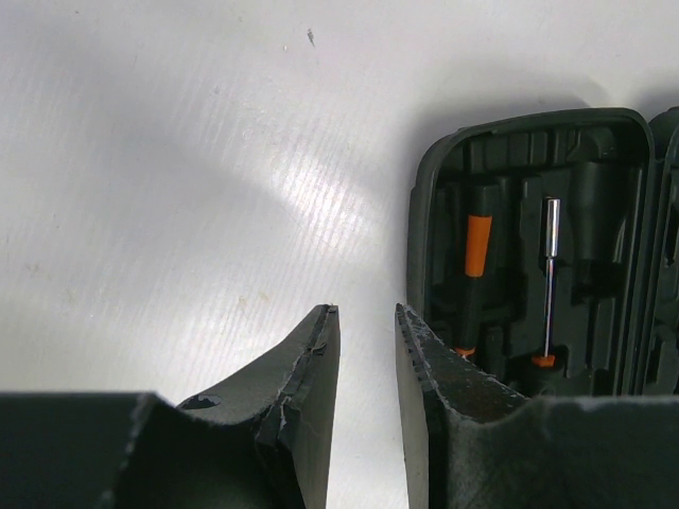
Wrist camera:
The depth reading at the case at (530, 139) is 0.254 m.
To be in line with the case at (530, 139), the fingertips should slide 0.089 m to the right.
